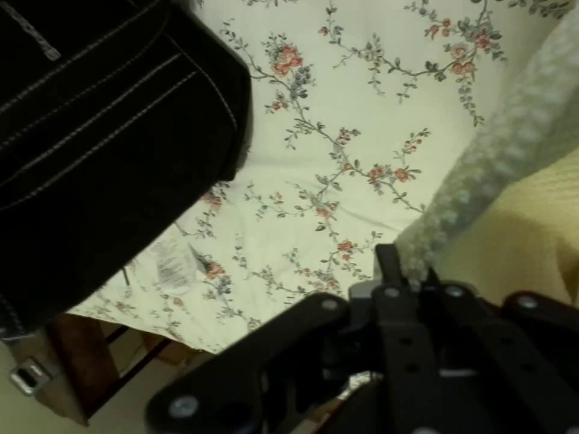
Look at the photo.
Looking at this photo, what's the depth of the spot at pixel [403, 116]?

41.5 cm.

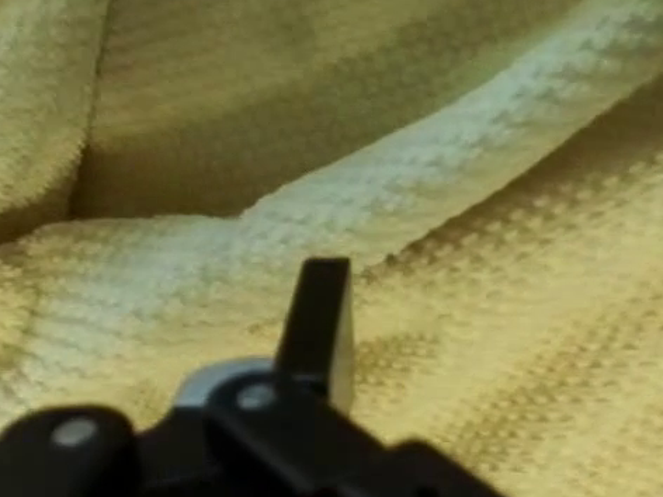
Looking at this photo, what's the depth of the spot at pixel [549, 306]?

22.9 cm.

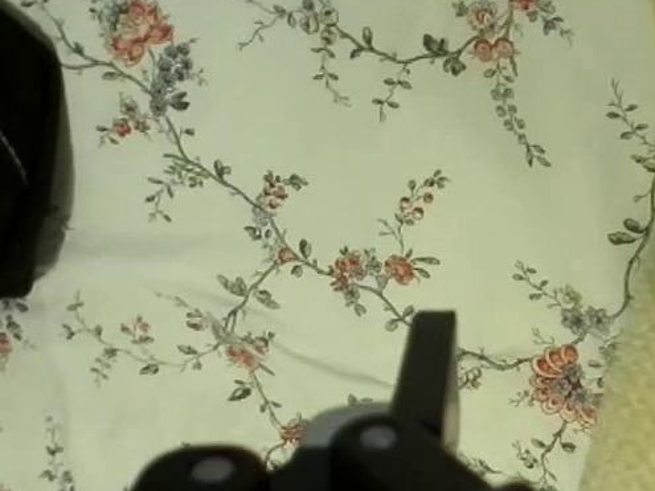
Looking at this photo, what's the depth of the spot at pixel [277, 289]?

49.2 cm.

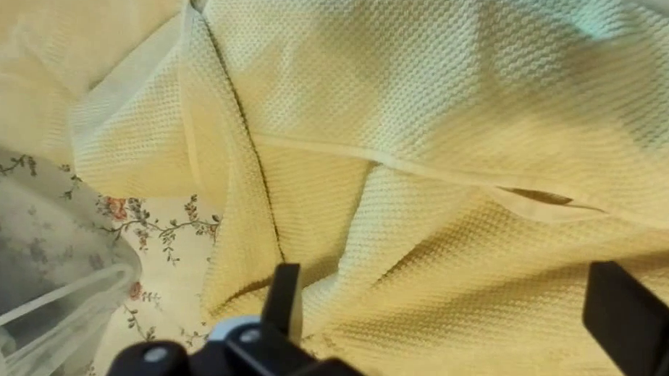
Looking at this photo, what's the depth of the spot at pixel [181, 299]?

61.8 cm.

